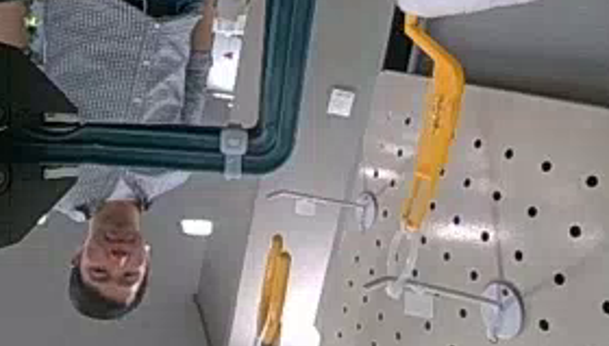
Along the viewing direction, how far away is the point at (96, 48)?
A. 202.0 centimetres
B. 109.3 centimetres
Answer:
B. 109.3 centimetres
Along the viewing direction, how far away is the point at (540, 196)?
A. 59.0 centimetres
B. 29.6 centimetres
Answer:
B. 29.6 centimetres
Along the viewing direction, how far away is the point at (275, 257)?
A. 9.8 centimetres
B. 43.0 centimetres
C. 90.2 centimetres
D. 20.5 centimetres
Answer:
B. 43.0 centimetres
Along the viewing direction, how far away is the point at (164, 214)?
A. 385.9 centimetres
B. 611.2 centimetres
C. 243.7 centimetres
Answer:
A. 385.9 centimetres
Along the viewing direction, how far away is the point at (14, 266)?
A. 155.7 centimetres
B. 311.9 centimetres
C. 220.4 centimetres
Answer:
B. 311.9 centimetres
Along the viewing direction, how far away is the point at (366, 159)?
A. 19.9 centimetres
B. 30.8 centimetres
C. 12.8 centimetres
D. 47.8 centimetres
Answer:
D. 47.8 centimetres
